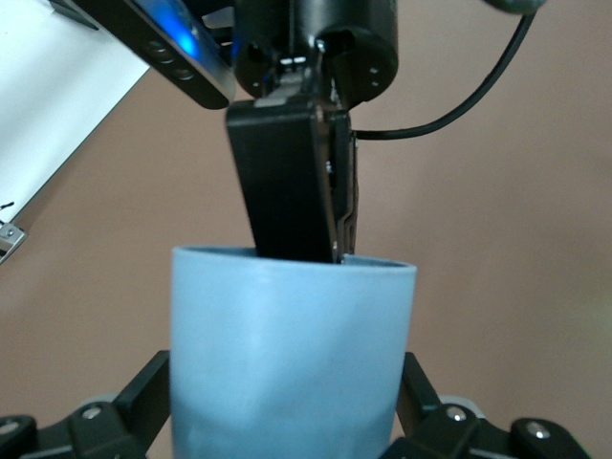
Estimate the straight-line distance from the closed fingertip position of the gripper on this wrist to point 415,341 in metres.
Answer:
0.419

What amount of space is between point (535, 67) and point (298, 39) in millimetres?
726

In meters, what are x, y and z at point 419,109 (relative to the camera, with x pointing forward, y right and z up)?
(0.655, 0.196, 0.220)

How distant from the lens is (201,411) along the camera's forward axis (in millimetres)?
111

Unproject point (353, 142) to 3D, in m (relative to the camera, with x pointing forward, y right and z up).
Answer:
(0.157, 0.019, 0.039)

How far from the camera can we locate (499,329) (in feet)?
1.768

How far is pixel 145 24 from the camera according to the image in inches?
5.95

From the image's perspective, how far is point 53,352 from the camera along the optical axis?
530 millimetres

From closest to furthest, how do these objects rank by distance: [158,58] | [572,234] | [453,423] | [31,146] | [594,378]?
1. [453,423]
2. [158,58]
3. [594,378]
4. [572,234]
5. [31,146]

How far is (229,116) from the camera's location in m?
0.117

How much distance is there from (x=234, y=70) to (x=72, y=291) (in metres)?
0.527

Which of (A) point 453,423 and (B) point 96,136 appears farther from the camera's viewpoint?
(B) point 96,136

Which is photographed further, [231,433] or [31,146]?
[31,146]

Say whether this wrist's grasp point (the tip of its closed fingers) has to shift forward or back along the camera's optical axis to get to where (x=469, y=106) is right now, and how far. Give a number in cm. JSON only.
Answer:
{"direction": "forward", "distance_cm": 9.6}

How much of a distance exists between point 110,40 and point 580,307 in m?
0.934

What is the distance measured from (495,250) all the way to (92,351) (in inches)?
24.50

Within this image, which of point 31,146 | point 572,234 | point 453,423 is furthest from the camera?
point 31,146

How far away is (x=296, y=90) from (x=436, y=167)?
0.532 meters

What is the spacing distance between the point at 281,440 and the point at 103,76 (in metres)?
0.767

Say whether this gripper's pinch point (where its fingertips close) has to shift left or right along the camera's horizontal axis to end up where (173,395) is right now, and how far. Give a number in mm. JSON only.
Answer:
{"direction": "left", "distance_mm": 35}

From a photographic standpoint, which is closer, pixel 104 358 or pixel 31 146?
pixel 104 358

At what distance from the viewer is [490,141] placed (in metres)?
0.632

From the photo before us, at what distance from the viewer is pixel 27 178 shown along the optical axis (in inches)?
24.11

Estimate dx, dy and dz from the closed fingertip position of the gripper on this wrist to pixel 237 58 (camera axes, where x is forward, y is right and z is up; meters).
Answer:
(0.001, -0.022, 0.141)

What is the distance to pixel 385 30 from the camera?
14.9cm

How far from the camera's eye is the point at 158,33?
0.157 m

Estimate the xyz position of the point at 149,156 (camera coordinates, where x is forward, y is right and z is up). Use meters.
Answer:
(0.627, -0.271, 0.131)
